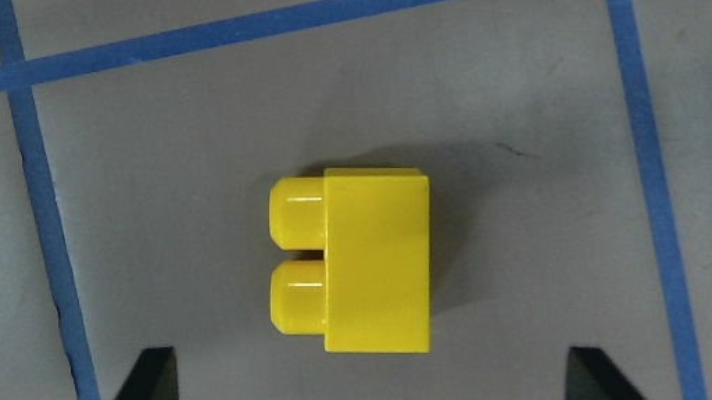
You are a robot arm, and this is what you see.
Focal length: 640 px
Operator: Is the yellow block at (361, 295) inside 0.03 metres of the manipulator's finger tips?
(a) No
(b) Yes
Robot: (a) No
